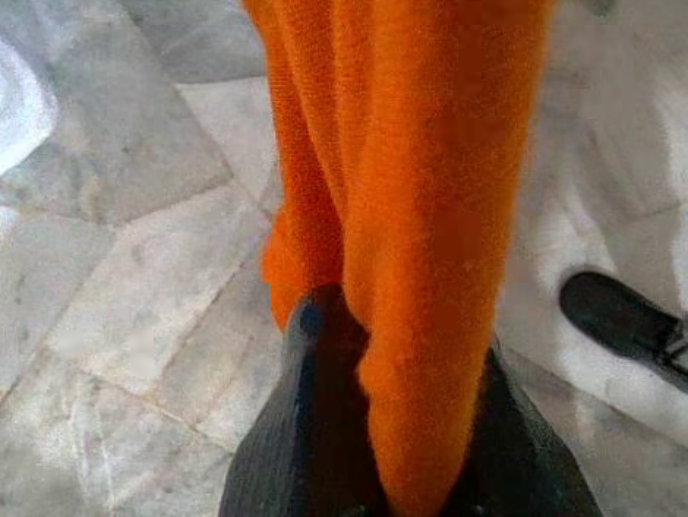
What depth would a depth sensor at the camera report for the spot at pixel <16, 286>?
roughly 72.8 centimetres
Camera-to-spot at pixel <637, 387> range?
roughly 63.1 centimetres
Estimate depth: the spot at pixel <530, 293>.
roughly 65.7 centimetres
